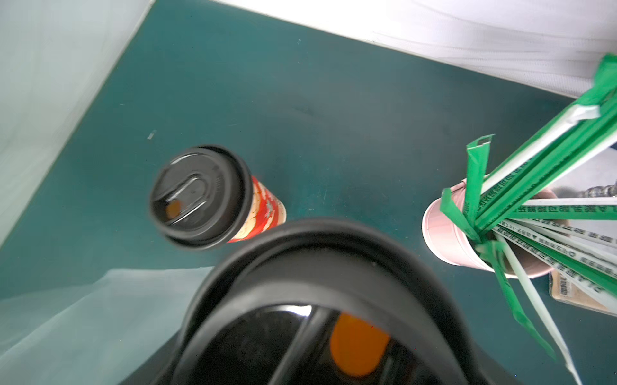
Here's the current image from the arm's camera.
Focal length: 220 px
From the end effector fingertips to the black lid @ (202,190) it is 13.0 cm.
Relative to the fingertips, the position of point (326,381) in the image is lower.
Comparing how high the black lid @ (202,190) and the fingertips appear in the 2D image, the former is higher.
